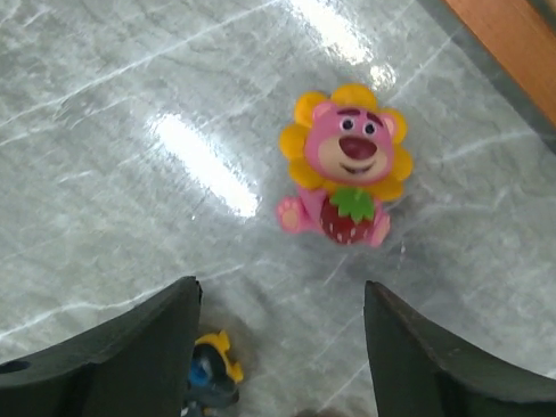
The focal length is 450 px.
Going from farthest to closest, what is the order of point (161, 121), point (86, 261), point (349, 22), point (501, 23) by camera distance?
point (86, 261) → point (161, 121) → point (349, 22) → point (501, 23)

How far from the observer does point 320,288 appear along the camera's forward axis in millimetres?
225

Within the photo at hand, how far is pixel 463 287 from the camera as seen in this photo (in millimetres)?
215

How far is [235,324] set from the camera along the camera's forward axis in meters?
0.236

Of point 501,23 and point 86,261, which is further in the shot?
point 86,261

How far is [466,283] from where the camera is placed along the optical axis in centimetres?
21.5

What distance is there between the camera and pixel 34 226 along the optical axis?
0.773 feet

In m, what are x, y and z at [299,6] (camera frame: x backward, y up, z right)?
(-0.194, 0.086, 0.009)

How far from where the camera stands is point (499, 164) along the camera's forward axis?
19.9 centimetres

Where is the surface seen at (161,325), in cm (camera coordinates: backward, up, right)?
(-10.8, -2.8, -2.8)

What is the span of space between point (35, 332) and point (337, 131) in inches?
8.03

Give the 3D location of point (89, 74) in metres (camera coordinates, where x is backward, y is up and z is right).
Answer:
(-0.212, 0.061, -0.086)

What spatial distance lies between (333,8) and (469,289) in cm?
14.6

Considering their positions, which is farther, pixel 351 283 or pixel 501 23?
pixel 351 283

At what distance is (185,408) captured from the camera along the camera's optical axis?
216mm

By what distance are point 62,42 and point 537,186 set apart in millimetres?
226

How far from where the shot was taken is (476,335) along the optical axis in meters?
0.221

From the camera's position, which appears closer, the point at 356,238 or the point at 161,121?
the point at 356,238

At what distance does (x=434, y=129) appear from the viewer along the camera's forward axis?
0.199 m

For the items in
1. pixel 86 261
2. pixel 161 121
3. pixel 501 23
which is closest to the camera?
pixel 501 23

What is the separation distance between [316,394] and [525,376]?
18.5 cm

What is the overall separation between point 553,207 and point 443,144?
60 millimetres

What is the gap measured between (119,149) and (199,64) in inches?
2.24
